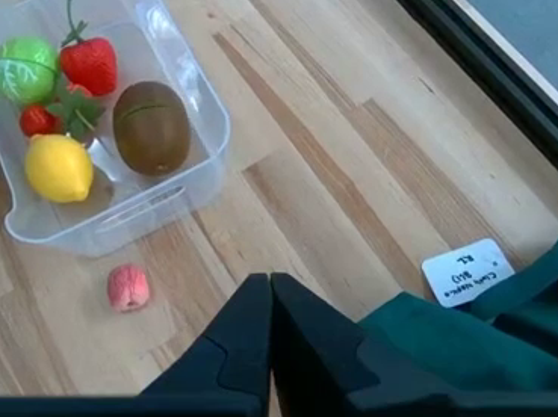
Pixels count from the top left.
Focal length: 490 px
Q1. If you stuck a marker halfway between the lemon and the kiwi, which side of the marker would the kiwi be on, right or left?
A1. right

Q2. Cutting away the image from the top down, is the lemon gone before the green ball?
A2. no

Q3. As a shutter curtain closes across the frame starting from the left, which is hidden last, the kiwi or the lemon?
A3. the kiwi

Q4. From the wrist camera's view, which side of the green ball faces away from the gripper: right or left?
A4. left

